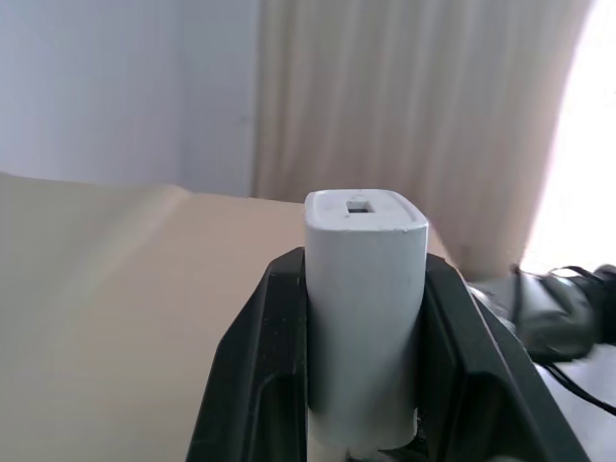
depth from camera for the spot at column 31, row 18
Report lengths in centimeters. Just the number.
81.2

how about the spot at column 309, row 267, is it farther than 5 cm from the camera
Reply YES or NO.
YES

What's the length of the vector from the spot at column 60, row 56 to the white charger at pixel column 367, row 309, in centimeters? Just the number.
107.0

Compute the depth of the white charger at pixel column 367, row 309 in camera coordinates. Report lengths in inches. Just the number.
2.7

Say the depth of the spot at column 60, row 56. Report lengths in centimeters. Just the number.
88.4

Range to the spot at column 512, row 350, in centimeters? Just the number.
6.1

